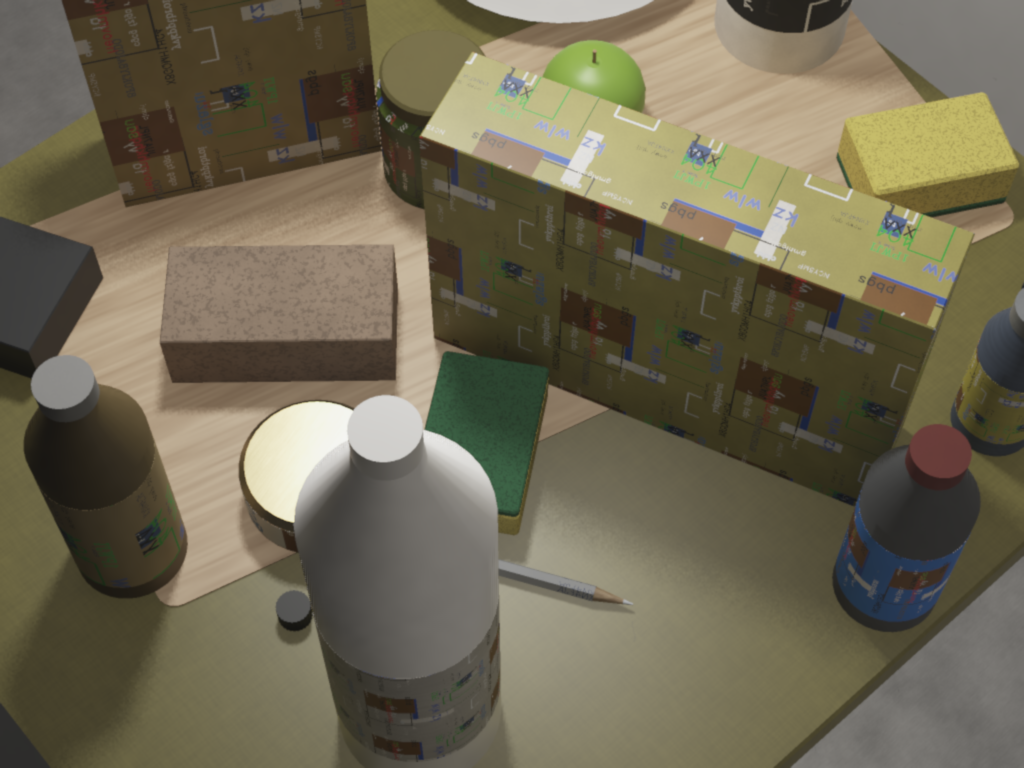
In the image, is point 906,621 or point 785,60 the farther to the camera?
point 785,60

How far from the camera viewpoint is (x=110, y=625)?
1.019 meters

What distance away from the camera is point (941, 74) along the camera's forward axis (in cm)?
177.8

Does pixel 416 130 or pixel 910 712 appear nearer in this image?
pixel 416 130

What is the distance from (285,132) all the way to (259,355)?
0.156 metres

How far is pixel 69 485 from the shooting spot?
91.3 cm

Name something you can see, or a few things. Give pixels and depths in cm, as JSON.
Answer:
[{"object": "cap", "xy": [294, 610], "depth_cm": 101.0}, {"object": "box", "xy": [280, 313], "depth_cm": 106.5}]

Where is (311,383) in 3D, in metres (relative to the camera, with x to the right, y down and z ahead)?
(-0.119, 0.000, 1.096)

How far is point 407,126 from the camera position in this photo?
3.580 ft

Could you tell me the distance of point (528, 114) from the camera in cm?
94.9

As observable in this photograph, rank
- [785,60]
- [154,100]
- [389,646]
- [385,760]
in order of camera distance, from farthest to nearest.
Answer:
[785,60], [154,100], [385,760], [389,646]

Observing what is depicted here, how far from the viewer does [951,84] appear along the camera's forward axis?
5.823ft

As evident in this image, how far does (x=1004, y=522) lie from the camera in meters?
1.051

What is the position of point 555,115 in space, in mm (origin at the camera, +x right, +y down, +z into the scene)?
(22, -138, 948)

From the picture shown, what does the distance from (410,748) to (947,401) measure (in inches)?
15.44

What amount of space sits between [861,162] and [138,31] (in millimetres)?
440

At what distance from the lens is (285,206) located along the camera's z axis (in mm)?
1162

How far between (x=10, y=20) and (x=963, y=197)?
1.412 metres
